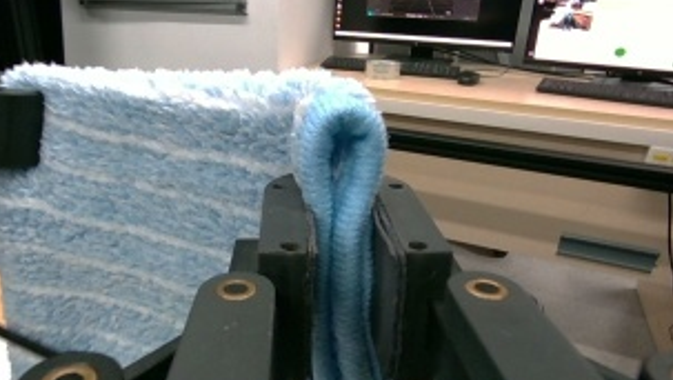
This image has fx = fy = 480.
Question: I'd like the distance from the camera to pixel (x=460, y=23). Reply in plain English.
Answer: Pixel (x=460, y=23) sits about 5.2 feet away.

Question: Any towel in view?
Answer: Yes.

